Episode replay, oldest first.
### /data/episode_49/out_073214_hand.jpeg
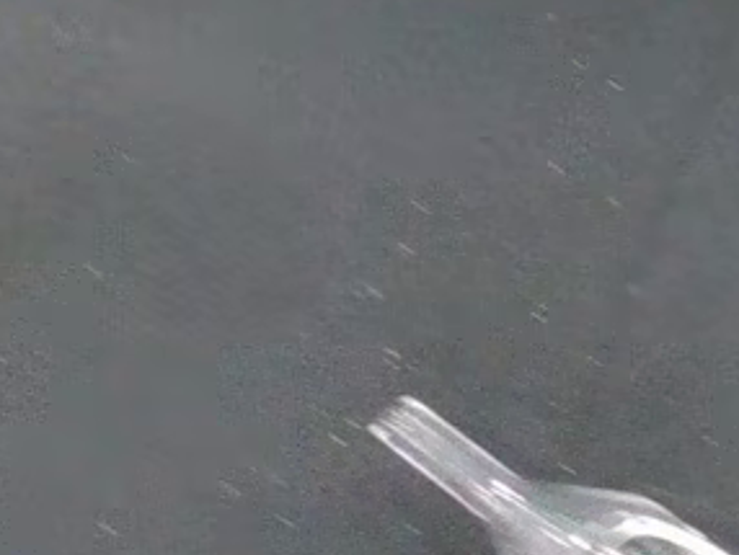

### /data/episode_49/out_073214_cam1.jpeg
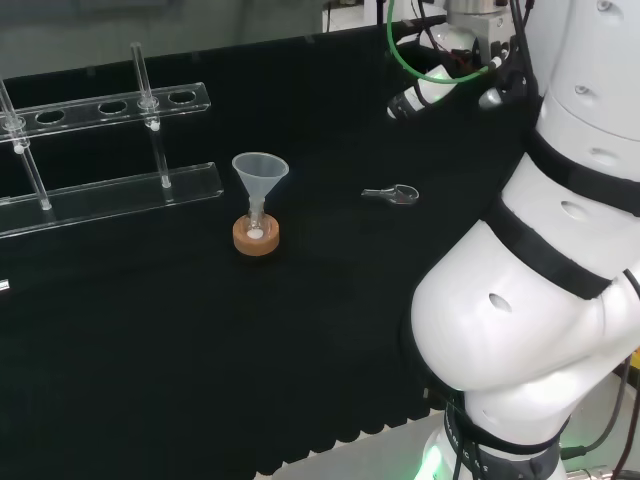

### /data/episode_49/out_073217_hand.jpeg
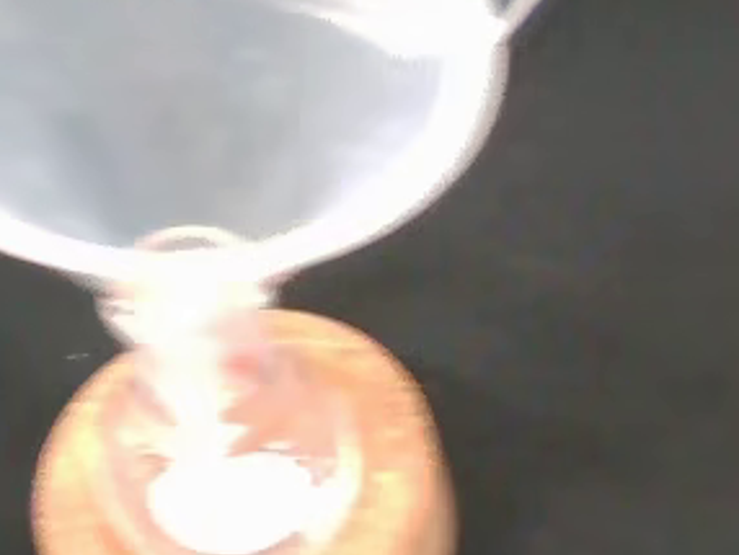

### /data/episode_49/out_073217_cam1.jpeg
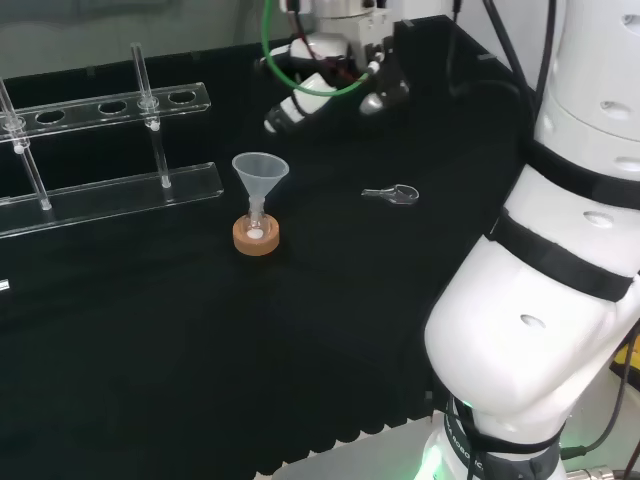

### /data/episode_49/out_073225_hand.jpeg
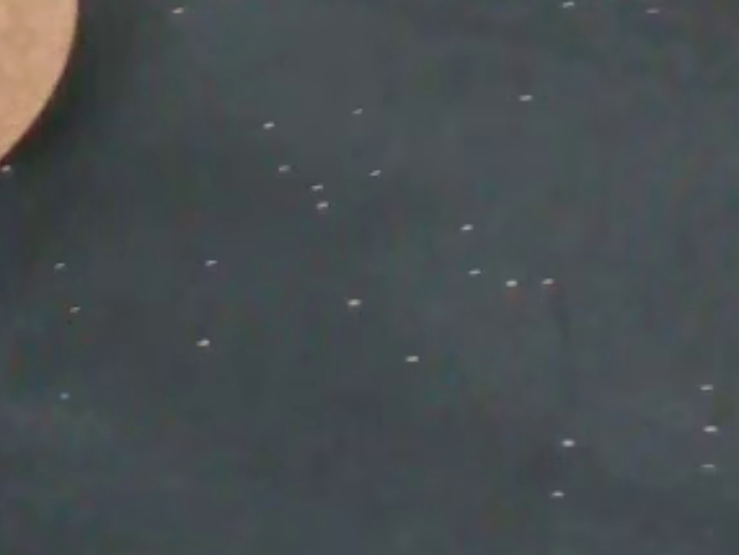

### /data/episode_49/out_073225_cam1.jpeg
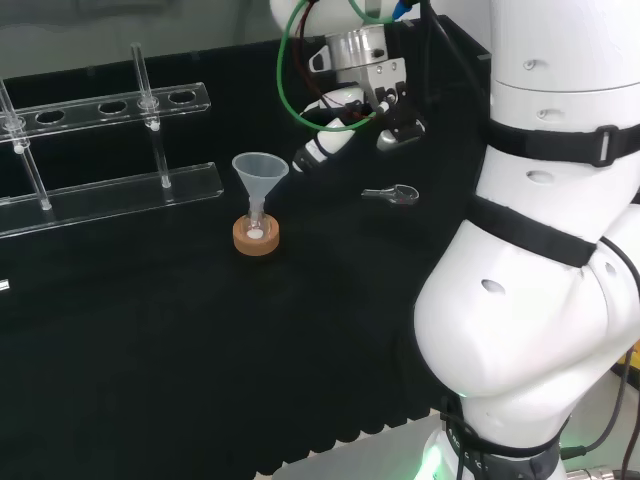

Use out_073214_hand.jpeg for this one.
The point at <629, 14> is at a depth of 425 millimetres.
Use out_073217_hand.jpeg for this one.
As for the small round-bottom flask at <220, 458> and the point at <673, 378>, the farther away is the point at <673, 378>.
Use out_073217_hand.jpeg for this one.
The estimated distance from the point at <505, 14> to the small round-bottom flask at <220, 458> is 168 millimetres.
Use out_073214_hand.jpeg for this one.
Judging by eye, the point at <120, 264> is 389 millimetres from the camera.
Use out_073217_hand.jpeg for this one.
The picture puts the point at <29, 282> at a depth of 385 millimetres.
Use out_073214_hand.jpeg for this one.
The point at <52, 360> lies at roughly 372 millimetres from the camera.
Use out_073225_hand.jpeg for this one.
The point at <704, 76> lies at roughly 243 millimetres from the camera.
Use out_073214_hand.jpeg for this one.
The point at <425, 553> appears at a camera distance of 328 millimetres.
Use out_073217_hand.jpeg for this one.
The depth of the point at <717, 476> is 324 millimetres.
